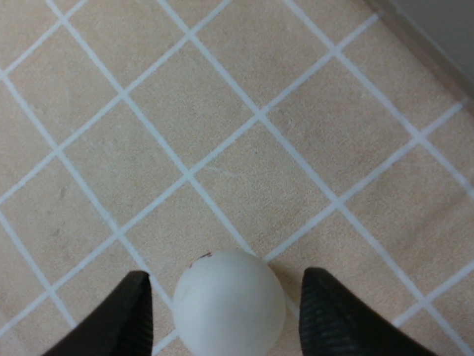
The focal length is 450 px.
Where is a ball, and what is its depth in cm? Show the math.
Location: (229, 299)
Opposite edges: (173, 302), (285, 302)
Apparent size = 285 − 173 = 112 px
Actual size ≈ 3.8 cm
Distance = focal length × actual size ÷ apparent size = 450 × 3.8 ÷ 112 = 15.3 cm
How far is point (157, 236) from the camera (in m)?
0.189
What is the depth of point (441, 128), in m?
0.171
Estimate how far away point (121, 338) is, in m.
0.087
